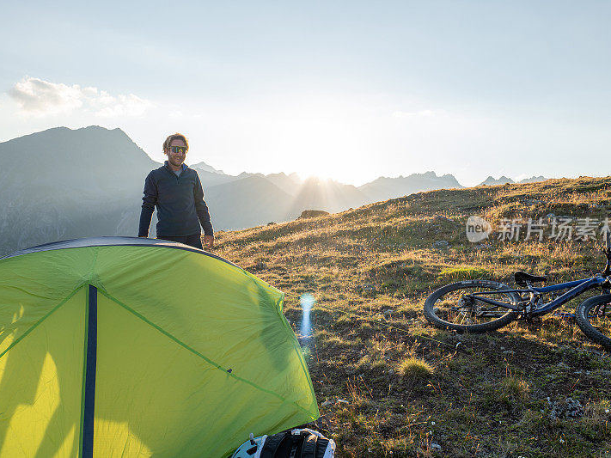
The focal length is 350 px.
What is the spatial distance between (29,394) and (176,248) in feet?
7.25

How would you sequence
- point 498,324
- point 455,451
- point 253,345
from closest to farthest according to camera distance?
point 455,451
point 253,345
point 498,324

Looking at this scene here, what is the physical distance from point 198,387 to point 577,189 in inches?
1113

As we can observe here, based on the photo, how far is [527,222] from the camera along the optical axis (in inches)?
644

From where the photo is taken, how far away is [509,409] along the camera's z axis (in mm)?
4322

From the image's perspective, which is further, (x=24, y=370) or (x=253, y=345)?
(x=253, y=345)

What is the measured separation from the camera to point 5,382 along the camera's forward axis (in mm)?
3373

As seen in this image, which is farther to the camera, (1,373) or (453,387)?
(453,387)

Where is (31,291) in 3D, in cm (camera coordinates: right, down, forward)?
(-303, 70, 398)

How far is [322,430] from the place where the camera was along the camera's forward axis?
4.29 metres

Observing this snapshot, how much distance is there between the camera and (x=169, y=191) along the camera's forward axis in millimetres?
7161

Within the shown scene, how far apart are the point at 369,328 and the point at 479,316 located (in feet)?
6.93

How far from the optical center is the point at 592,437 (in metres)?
3.73

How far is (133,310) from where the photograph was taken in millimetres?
3950

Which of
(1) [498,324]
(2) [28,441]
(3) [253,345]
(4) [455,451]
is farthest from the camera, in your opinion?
(1) [498,324]

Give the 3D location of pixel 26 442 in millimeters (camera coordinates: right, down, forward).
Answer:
(-2450, 1873, 3160)

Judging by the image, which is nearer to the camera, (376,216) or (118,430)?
(118,430)

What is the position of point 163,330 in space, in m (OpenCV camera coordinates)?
(-1.58, 1.13, 3.99)

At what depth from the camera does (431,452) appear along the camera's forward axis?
374 cm

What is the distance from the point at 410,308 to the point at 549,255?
642 cm

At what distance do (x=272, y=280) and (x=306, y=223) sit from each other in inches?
675

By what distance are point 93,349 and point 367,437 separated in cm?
310

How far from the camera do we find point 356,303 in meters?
9.08
